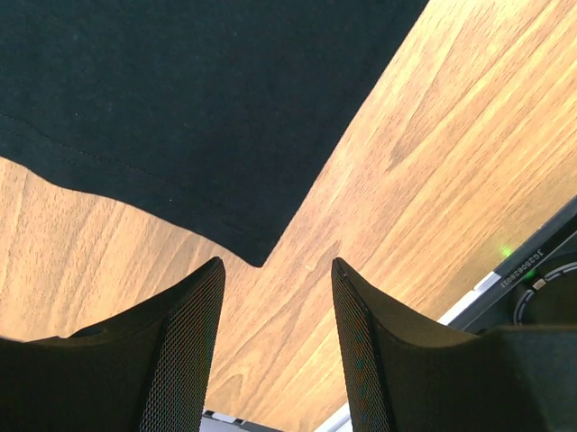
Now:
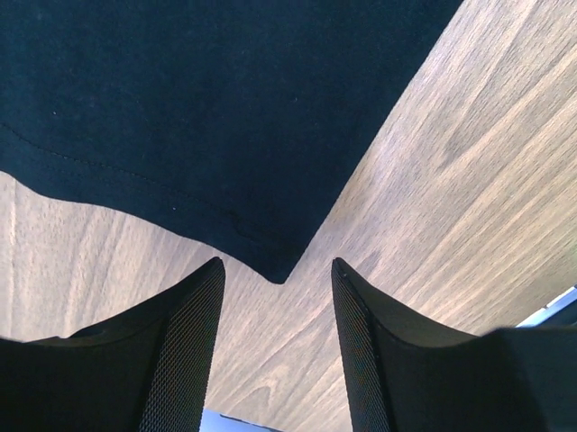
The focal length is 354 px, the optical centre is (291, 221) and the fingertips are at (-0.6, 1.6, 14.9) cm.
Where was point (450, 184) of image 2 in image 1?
[395, 184]
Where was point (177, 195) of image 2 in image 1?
[174, 189]
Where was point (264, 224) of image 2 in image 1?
[246, 214]
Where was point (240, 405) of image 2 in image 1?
[213, 395]
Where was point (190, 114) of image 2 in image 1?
[191, 120]
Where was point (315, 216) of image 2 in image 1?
[289, 209]
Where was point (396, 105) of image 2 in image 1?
[353, 120]
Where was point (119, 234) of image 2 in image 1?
[117, 224]
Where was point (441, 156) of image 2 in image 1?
[387, 161]
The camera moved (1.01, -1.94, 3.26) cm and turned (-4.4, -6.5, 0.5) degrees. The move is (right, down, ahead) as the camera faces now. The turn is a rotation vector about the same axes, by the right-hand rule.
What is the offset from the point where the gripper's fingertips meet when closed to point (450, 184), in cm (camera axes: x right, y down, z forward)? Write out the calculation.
In image 1: (395, 184)
Lens distortion: small
Without the rotation = (395, 184) rotated by (4.4, 6.5, -0.5) degrees = (441, 153)
Disparity in y = 153 - 184 = -31 px
Pixels from centre = 153 - 221 = -68 px
Depth = (focal length × move down - pixels from centre × move ahead) / disparity = (354 × (-1.94) - (-68) × 3.26) / (-31) = (-686.76 - (-221.68)) / (-31) = -465.08 / (-31) = 15.0 cm
Right of the camera = (x - centre x) × depth / focal length = (450 - 291) × 15.0 / 354 = 6.7 cm
Down from the camera = (y - centre y) × depth / focal length = (184 - 221) × 15.0 / 354 = -1.6 cm
From the fingertips = (right, down, depth) - fingertips = (6.7, -1.6, 15.0) - (-0.6, 1.6, 14.9) = (7.3, -3.2, 0.1) cm
Between the fingers? no
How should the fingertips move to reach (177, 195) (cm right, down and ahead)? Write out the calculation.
In image 1: (174, 189)
Lens distortion: small
Without the rotation = (174, 189) rotated by (4.4, 6.5, -0.5) degrees = (216, 164)
Disparity in x = 216 - 177 = 39 px
Pixels from centre = 216 - 291 = -75 px
Depth = (focal length × move right - pixels from centre × move ahead) / disparity = (354 × 1.01 - (-75) × 3.26) / 39 = (357.54 - (-244.5)) / 39 = 602.04 / 39 = 15.4 cm
Right of the camera = (x - centre x) × depth / focal length = (177 - 291) × 15.4 / 354 = -5.0 cm
Down from the camera = (y - centre y) × depth / focal length = (195 - 221) × 15.4 / 354 = -1.1 cm
From the fingertips = (right, down, depth) - fingertips = (-5.0, -1.1, 15.4) - (-0.6, 1.6, 14.9) = (-4.4, -2.7, 0.5) cm
Between the fingers? no
